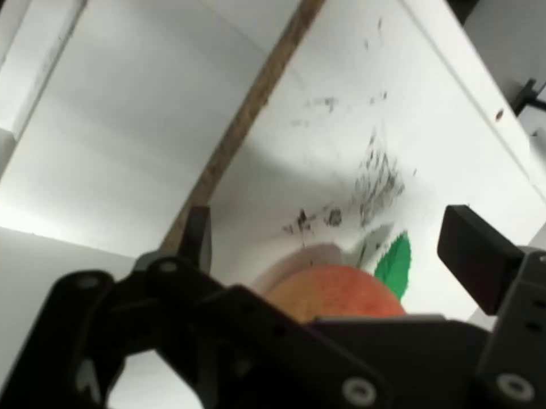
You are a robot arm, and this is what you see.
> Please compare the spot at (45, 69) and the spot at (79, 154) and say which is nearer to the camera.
the spot at (79, 154)
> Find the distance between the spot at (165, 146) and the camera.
0.466 meters
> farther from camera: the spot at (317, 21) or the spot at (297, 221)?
the spot at (297, 221)
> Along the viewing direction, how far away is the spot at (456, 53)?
0.195 meters
